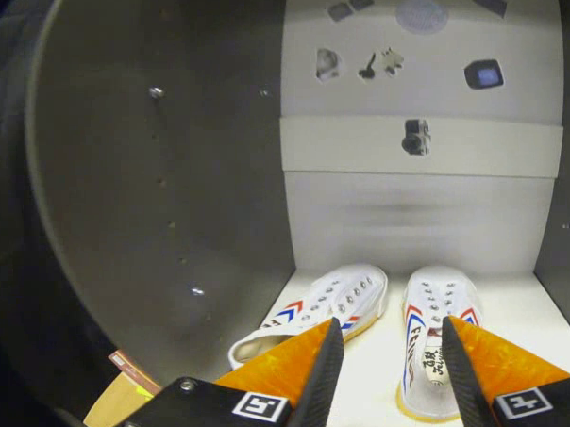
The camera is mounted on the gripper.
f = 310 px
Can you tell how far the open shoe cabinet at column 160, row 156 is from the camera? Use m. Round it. 0.19 m
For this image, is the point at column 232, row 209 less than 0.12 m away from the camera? Nope
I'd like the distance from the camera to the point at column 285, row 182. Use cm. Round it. 38 cm
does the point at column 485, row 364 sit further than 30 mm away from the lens Yep
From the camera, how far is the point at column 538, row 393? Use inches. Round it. 2 in
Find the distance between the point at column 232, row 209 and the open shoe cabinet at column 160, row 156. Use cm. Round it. 10 cm
